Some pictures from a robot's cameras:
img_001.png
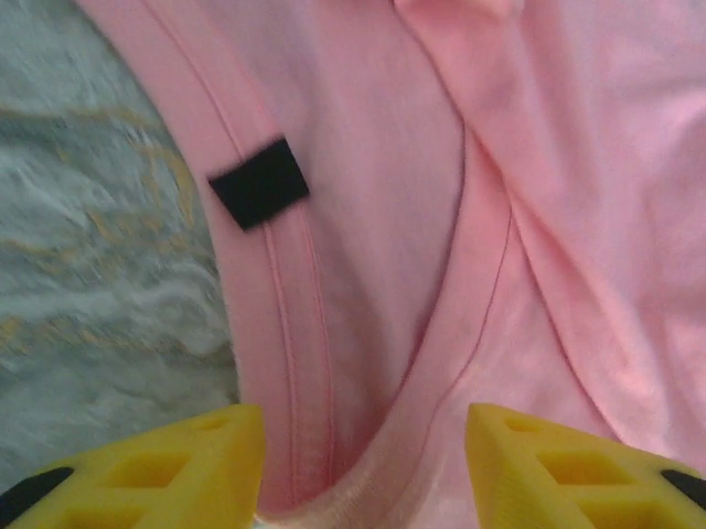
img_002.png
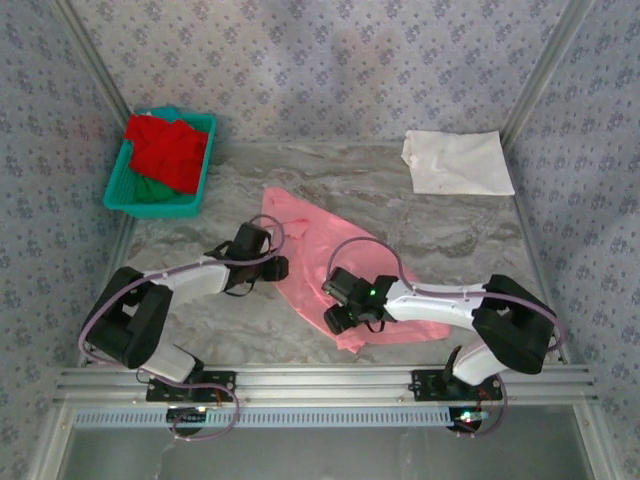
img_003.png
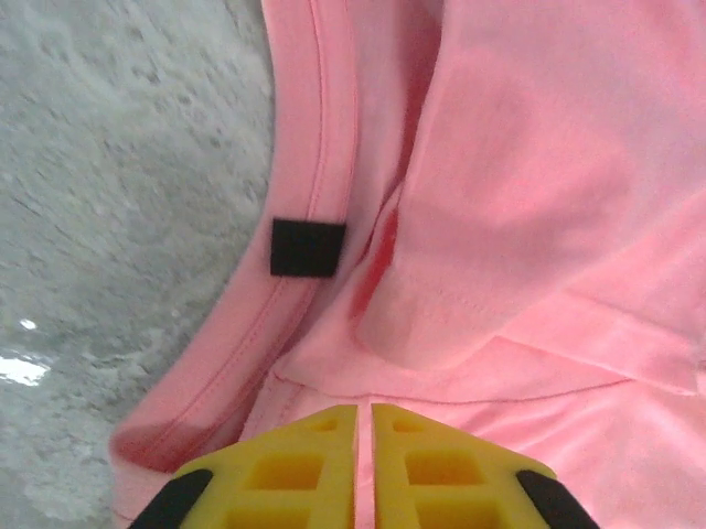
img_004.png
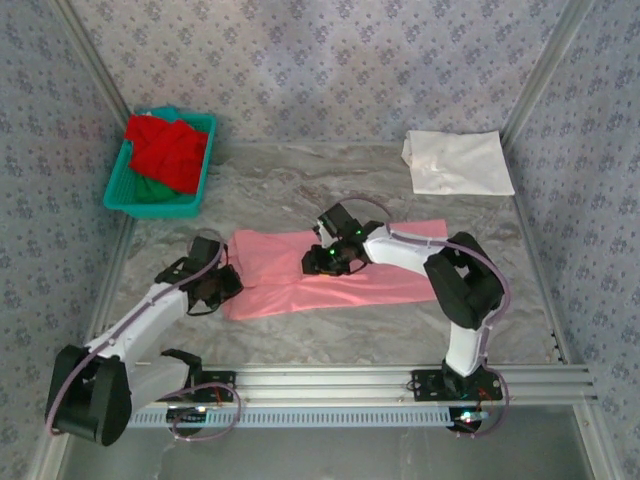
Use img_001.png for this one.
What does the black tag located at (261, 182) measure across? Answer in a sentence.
It measures about 0.020 m.

